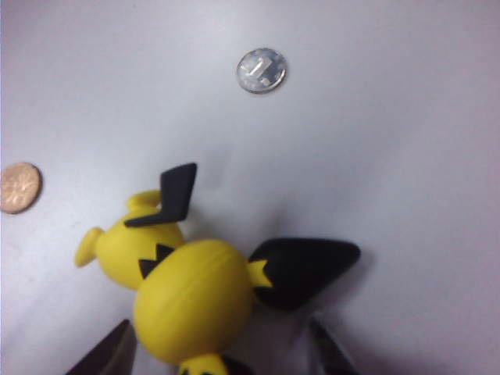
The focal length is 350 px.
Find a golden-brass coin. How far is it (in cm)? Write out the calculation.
Pixel: (17, 187)
Edge pixels: (21, 162), (21, 212)
Span in pixels = 212 - 162 = 50 px
True span: about 2.0 cm
Distance from the camera = focal length * true span / span in pixels = 350 * 2.0 / 50 = 14.0 cm
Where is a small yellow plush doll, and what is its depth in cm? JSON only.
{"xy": [187, 293], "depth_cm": 8.3}
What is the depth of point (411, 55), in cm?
12.4
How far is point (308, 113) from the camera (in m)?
0.12
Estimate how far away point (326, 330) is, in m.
0.09
